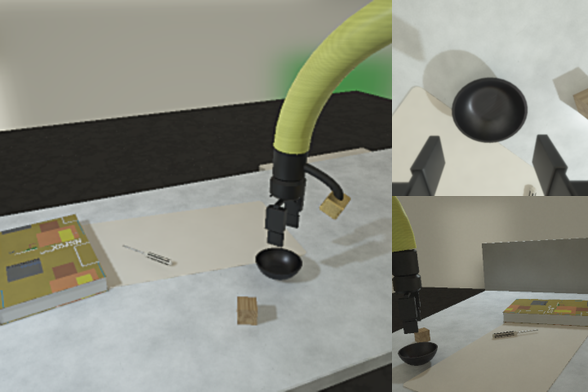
Looking at this photo, is the bowl at 489,110 or the spot at 522,136 farther from where the picture was taken?
Answer: the spot at 522,136
Relative to the camera, is the spot at 401,117 nearer than the spot at 456,184? Write 1 for yes and 0 for no.
Answer: 1
I need to know if the spot at 507,26 is closer than 6.6 cm to the camera. Write 1 for yes and 0 for no.
Answer: 0
what is distance of the spot at 408,149 to the camera
Answer: 19.0 cm
please estimate depth for the spot at 405,177
Answer: 21.6 cm
Tell me the distance from the viewpoint to the spot at 458,176.
Answer: 21.9 cm
